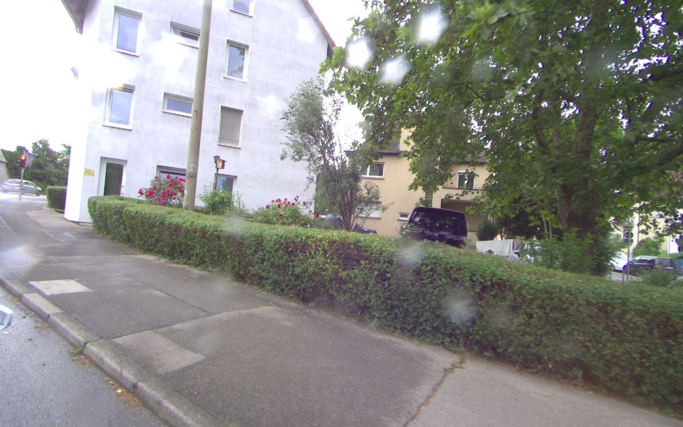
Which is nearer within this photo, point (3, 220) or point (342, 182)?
point (342, 182)

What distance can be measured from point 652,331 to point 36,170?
8198 centimetres

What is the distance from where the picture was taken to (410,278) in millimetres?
4068

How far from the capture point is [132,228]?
8.60m

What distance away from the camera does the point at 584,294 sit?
10.7ft

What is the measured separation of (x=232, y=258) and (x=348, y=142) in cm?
374

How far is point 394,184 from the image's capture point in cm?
2720

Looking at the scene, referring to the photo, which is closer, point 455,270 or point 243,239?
point 455,270

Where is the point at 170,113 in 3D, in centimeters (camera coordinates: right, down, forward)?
(-674, -413, 1375)

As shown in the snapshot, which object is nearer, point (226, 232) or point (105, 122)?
point (226, 232)

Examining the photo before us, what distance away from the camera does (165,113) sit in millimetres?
13683

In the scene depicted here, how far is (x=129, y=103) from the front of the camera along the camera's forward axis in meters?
13.6

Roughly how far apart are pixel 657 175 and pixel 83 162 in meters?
16.2

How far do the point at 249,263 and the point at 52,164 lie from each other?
8002 cm

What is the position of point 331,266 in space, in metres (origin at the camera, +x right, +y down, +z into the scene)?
(-0.16, 0.57, 4.79)

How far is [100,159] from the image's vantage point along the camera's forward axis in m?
12.9

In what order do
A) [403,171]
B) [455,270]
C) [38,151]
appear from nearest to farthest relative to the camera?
[455,270] → [403,171] → [38,151]

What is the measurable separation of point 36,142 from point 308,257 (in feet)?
267

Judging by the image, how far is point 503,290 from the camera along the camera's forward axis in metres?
3.64

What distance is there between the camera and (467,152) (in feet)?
22.8

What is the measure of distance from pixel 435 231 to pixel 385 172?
18.0 m

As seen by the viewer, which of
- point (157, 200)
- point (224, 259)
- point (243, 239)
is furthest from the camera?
point (157, 200)

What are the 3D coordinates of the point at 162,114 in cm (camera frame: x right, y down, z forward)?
(-701, -408, 1364)
